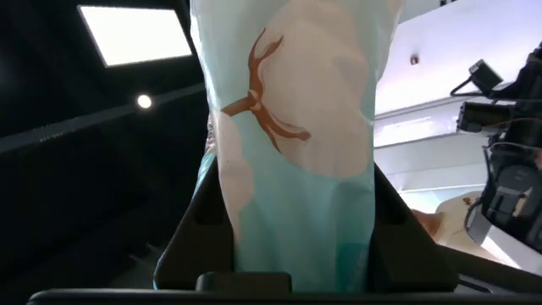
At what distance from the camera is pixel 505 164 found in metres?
0.400

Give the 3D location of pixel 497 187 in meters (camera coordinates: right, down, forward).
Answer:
(0.353, 0.055, 0.419)

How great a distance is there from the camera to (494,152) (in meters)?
0.402

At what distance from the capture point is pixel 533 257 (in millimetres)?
421

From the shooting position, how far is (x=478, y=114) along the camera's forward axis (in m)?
0.391

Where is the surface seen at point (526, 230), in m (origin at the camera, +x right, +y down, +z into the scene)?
(0.400, 0.122, 0.422)

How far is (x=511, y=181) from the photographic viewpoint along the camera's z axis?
15.91 inches

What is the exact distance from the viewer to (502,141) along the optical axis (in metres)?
0.392

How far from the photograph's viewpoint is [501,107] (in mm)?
385

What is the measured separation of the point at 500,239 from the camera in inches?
17.56

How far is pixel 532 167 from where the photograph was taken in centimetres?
38.4

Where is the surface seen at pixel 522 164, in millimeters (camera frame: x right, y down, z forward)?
(362, 19, 388)
